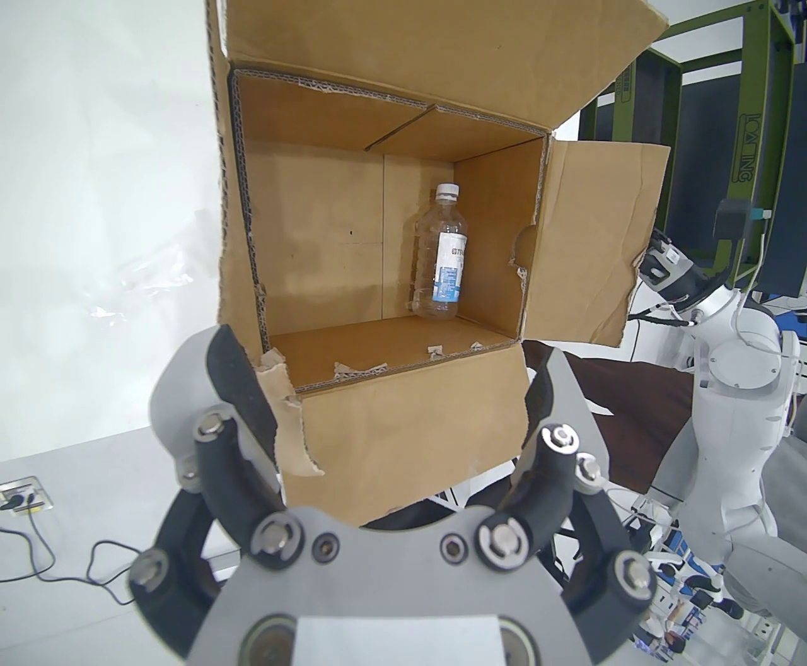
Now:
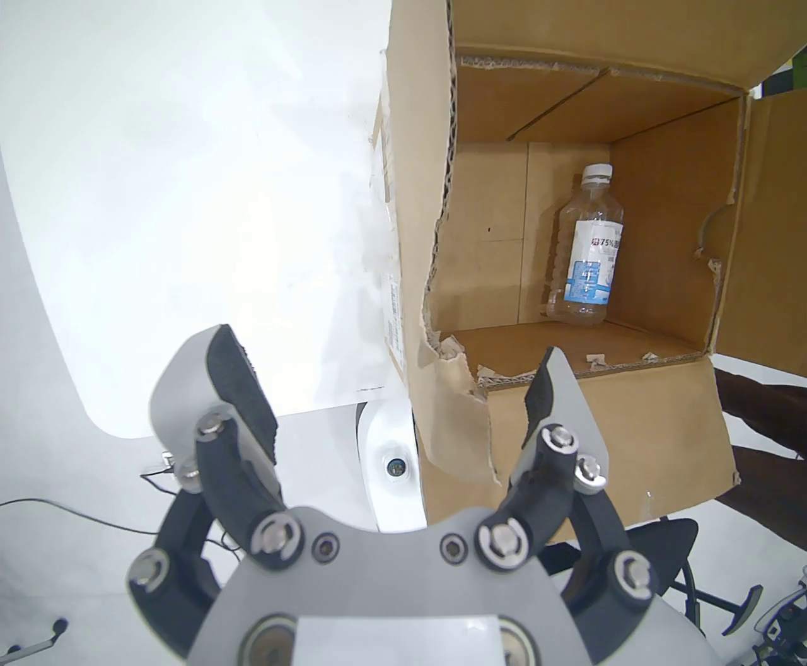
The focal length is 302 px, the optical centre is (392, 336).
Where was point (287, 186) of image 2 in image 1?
[125, 177]
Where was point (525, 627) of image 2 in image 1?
on the gripper
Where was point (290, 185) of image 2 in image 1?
[129, 176]
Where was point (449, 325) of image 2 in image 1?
[317, 322]
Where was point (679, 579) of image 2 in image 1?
hidden
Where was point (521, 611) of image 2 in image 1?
on the gripper
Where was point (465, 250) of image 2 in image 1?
[329, 252]
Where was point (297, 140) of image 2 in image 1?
[136, 126]
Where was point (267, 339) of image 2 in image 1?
[110, 348]
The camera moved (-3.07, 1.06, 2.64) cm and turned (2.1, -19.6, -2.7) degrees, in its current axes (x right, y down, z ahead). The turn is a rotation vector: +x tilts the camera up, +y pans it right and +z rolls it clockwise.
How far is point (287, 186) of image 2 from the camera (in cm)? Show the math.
Match in image 1: (125, 177)
Lens distortion: too large to triangulate
Depth ≈ 32.7 cm
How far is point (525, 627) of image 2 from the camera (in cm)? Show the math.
Match in image 1: it moves with the camera, so can't triangulate
Depth ≈ 4.7 cm
